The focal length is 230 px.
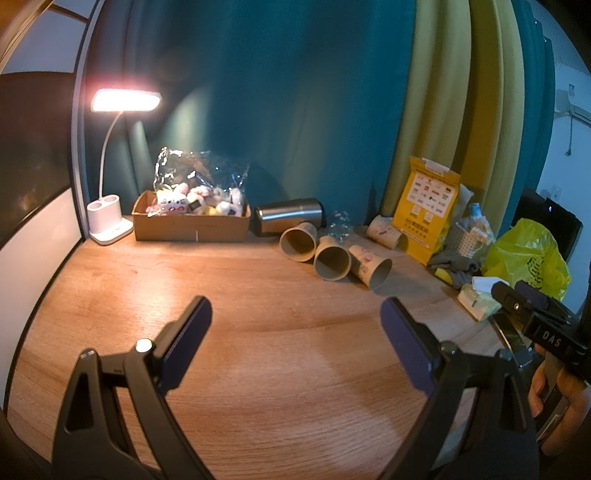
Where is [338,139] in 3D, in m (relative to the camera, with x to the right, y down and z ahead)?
(0.117, -0.261, 0.537)

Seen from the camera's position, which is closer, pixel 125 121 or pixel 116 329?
pixel 116 329

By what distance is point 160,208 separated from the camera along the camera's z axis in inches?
15.06

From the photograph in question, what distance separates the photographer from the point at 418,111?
528 millimetres

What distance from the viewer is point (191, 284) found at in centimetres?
34.5

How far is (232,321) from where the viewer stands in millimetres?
300

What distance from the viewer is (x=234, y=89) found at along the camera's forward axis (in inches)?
15.88

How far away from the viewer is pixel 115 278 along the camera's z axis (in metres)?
0.299

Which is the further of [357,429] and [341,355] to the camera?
[341,355]

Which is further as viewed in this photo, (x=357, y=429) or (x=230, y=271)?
(x=230, y=271)

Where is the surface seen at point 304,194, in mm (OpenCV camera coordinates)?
(33, -126, 606)

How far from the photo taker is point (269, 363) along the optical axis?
25.5cm

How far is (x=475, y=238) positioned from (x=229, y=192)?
64.1 cm

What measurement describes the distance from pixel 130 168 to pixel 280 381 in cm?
51.2

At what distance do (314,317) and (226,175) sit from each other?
0.363 metres

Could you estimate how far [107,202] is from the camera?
0.377 m

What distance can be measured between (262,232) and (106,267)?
34.3 centimetres
